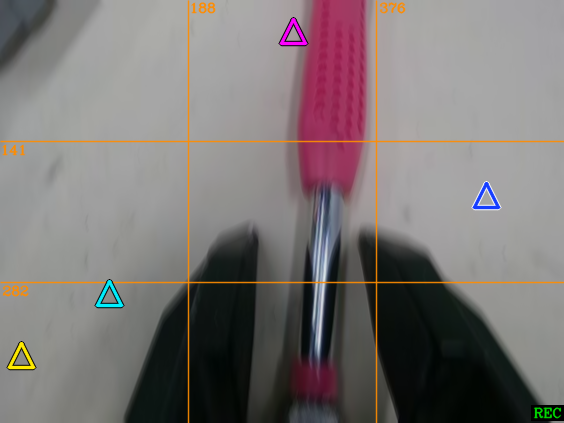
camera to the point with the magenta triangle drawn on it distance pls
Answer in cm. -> ~12.9 cm
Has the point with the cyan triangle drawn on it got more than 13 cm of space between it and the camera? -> no
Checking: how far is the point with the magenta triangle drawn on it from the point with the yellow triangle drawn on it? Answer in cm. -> ~13.3 cm
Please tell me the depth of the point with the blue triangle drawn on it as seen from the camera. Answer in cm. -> ~11.1 cm
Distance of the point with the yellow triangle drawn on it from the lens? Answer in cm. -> ~8.7 cm
